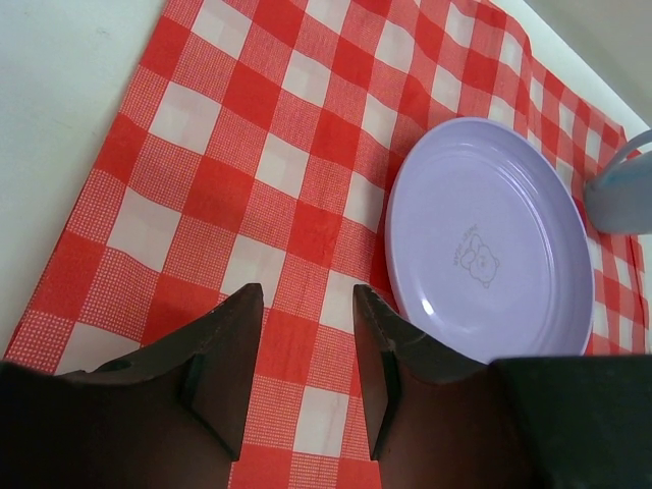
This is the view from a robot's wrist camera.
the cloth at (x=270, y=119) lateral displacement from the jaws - left by 2.7 cm
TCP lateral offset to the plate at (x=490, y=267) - right by 12.7 cm
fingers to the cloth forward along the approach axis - 12.1 cm
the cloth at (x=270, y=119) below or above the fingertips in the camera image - above
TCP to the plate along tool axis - 9.4 cm
